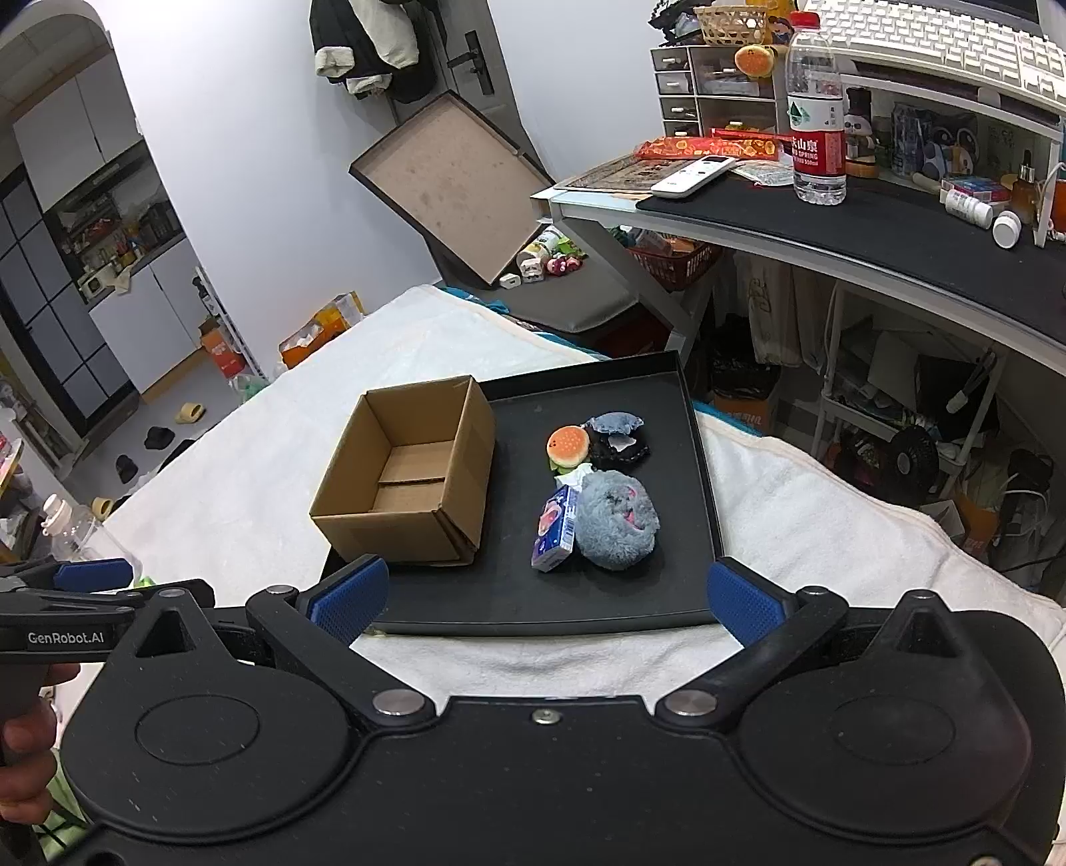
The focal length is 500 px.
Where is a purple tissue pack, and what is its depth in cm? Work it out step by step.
Position in the image: (555, 529)
Opposite edges: (548, 571), (567, 484)
Size in the image = sqrt((567 - 548)^2 + (571 - 484)^2) = 89 px
Actual size ≈ 8.6 cm
Distance from the camera = focal length * actual size / size in the image = 500 * 8.6 / 89 = 48.3 cm
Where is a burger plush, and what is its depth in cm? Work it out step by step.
Position in the image: (567, 445)
Opposite edges: (547, 454), (590, 441)
Size in the image = sqrt((590 - 547)^2 + (454 - 441)^2) = 45 px
Actual size ≈ 4.8 cm
Distance from the camera = focal length * actual size / size in the image = 500 * 4.8 / 45 = 53.3 cm
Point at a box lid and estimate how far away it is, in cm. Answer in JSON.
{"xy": [450, 188], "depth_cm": 98.6}
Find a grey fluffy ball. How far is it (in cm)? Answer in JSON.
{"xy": [615, 519], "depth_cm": 42.7}
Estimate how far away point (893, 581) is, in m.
0.352
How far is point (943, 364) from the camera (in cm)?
64.3
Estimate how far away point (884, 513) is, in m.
0.402
